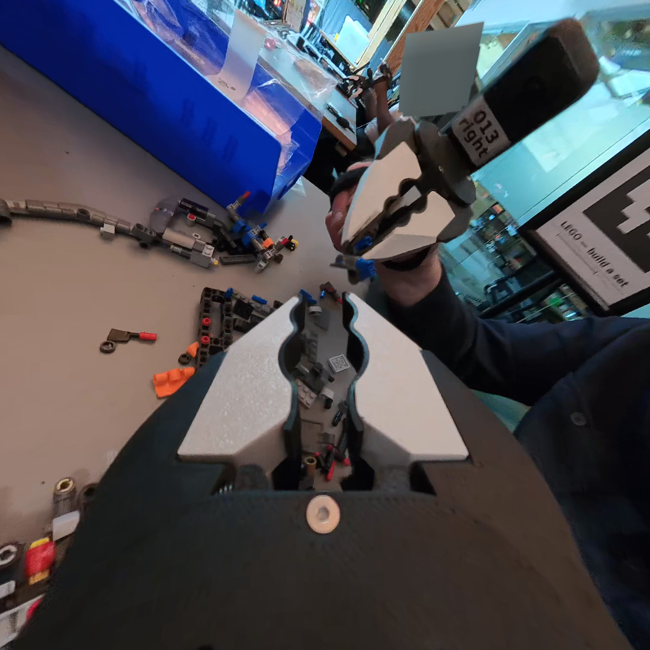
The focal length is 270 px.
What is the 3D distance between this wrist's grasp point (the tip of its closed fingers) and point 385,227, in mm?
64

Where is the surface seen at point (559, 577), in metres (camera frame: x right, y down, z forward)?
(0.039, 0.041, 0.045)

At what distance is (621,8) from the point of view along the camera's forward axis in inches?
91.18

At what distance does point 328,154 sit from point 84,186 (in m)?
1.596

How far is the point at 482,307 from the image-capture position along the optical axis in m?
3.011

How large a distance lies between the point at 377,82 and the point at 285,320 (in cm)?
213.2

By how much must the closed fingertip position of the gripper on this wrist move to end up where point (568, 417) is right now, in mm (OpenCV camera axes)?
(271, 118, 152)

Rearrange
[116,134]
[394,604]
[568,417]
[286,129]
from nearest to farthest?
[394,604] → [116,134] → [568,417] → [286,129]

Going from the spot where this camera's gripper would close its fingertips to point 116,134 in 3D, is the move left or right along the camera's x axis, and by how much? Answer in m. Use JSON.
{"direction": "left", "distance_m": 0.216}

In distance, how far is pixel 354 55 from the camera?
4.834 metres

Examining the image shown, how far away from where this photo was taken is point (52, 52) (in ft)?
0.823

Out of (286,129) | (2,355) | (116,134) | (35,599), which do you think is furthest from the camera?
(286,129)

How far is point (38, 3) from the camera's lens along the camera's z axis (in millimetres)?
228

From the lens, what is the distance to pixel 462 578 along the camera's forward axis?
0.042 metres

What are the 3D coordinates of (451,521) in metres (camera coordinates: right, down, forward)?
(0.022, 0.035, 0.048)

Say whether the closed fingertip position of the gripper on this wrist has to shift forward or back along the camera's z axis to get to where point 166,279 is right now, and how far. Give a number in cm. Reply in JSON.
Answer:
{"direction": "forward", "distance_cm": 7.2}

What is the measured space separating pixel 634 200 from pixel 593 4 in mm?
4066

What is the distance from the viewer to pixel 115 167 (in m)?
0.258

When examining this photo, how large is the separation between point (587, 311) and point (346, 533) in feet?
10.545

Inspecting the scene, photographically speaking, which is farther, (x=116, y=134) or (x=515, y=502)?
(x=116, y=134)

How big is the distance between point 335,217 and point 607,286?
0.596 meters

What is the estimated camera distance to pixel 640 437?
26.2 cm

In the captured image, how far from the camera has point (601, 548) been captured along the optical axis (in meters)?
0.251

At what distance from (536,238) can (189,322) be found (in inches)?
26.60

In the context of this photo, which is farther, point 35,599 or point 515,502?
point 35,599

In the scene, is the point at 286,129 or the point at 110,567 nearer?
the point at 110,567

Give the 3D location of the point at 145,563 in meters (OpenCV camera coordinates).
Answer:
(-0.029, 0.038, 0.043)
